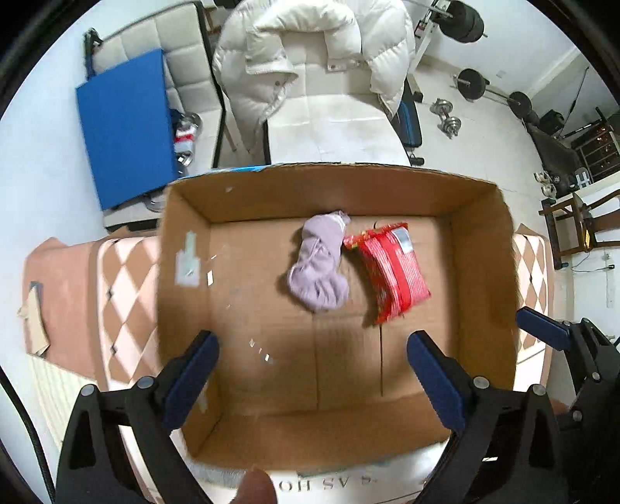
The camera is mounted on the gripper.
Q: Has the spot at pixel 351,111 got more than 200cm of space between it and the camera? Yes or no?
A: no
Q: Next, the distance between the spot at pixel 417,133 and the spot at pixel 351,111. In cm, please. Use a full sentence.
A: As the crow flies, the spot at pixel 417,133 to the spot at pixel 351,111 is 64.6cm.
Q: Looking at this photo, what's the depth of the spot at pixel 448,137 (cm)? Use a full sentence.
A: The z-distance from the camera to the spot at pixel 448,137 is 128.5cm.
Q: Find the distance between the spot at pixel 448,137 and the camera. In cm, please. Use a full sentence.
A: The distance between the lens and the spot at pixel 448,137 is 128.3cm.
Q: Range to the spot at pixel 331,110 (cm)? Use a full sentence.
A: The spot at pixel 331,110 is at a depth of 72.1cm.
Q: Depth estimate for the spot at pixel 470,137, please. In cm, please. Use a full sentence.
A: The z-distance from the camera to the spot at pixel 470,137 is 131.3cm.
Q: Please tell me the depth of the spot at pixel 409,117 as seen from the camera. In cm, please. Use a full sentence.
A: In this image, the depth of the spot at pixel 409,117 is roughly 113.2cm.
